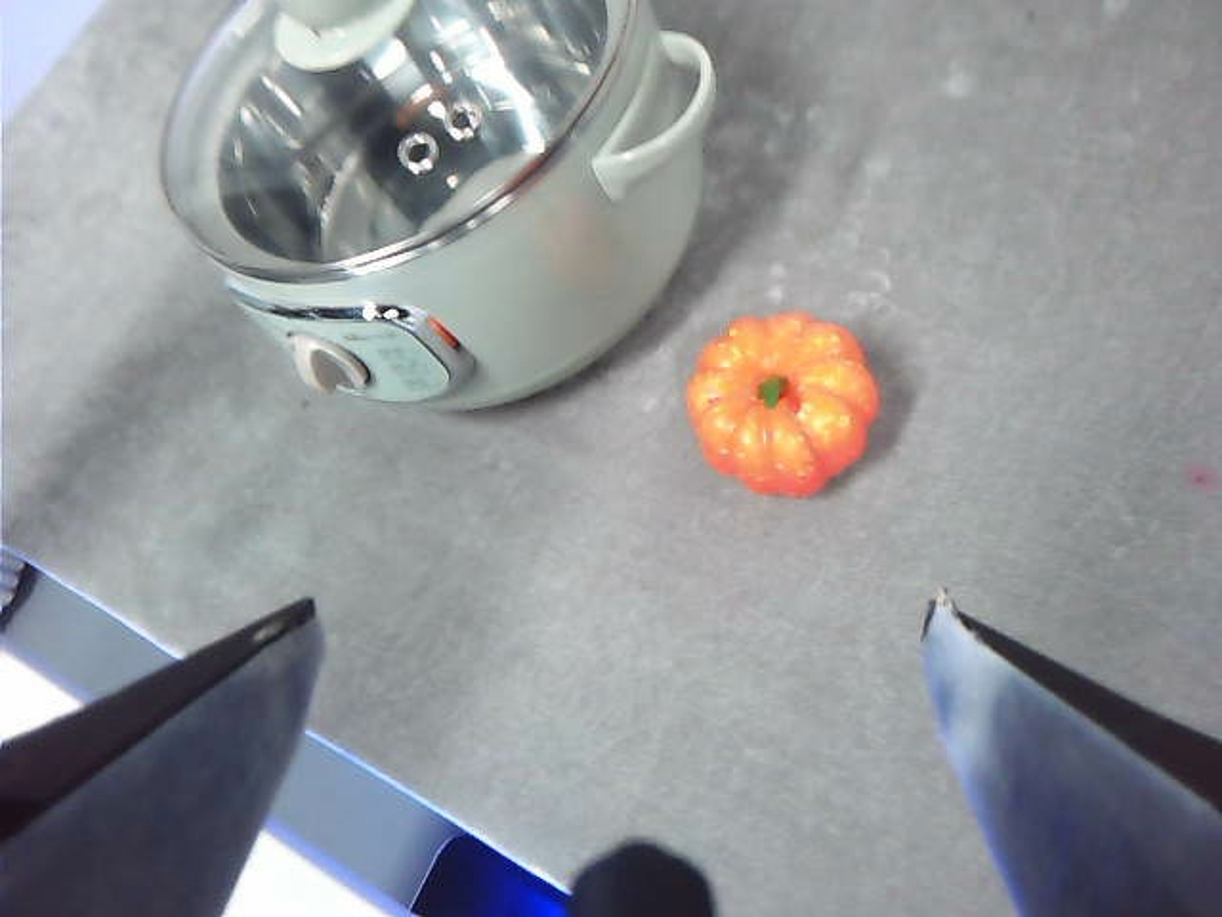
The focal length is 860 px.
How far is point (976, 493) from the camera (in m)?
0.367
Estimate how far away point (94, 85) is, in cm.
73.6
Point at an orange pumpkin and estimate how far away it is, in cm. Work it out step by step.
Pixel: (783, 392)
Edges: (696, 372), (865, 432)
Apparent size = √((865 − 696)² + (432 − 372)²) = 179 px
True size ≈ 7.7 cm
Distance = focal length × true size / apparent size = 860 × 7.7 / 179 = 37.0 cm
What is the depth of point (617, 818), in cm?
35.8
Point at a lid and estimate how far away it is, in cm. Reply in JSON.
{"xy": [340, 132], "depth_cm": 49.6}
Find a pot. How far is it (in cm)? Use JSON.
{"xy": [443, 191], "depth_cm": 51.2}
